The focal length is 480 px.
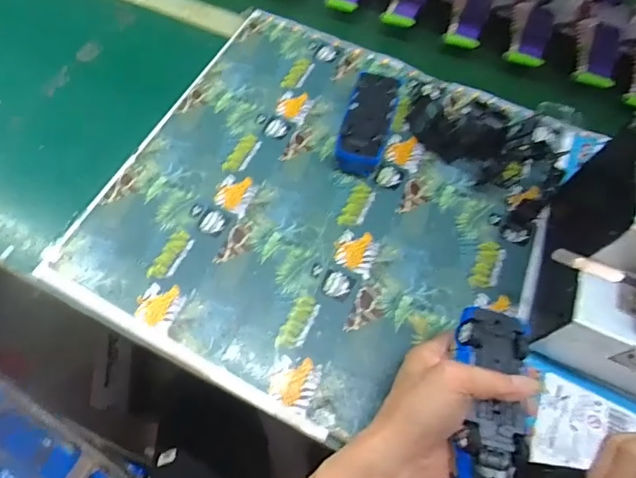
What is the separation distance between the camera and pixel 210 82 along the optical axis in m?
0.577

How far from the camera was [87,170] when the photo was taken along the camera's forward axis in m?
0.499

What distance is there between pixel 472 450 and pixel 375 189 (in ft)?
0.884

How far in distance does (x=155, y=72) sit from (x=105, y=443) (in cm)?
57.9

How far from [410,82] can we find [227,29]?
258 mm

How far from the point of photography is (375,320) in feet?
1.535

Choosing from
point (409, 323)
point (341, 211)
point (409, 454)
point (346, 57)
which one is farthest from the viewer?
point (346, 57)

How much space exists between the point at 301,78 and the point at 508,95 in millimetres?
322

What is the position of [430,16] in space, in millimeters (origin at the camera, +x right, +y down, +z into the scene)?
(149, -303, 655)

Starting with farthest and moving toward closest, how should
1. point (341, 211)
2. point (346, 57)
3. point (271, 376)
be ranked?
point (346, 57), point (341, 211), point (271, 376)

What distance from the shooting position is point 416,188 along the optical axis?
0.552 m

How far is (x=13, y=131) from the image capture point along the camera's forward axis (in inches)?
20.11

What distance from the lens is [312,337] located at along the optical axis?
451 millimetres

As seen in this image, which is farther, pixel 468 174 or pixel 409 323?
pixel 468 174

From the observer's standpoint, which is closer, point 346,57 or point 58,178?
point 58,178

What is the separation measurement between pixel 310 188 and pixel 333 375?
20.1 cm

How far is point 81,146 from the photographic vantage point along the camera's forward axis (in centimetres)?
51.6

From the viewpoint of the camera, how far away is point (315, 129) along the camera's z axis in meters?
0.567

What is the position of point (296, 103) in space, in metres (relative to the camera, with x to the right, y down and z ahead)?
(-0.029, -0.169, 0.583)

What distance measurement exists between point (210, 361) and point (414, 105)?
1.261 feet

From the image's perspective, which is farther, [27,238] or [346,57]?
[346,57]

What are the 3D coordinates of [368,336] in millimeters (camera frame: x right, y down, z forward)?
(44, 89, 462)

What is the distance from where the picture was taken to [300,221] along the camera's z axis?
1.664ft
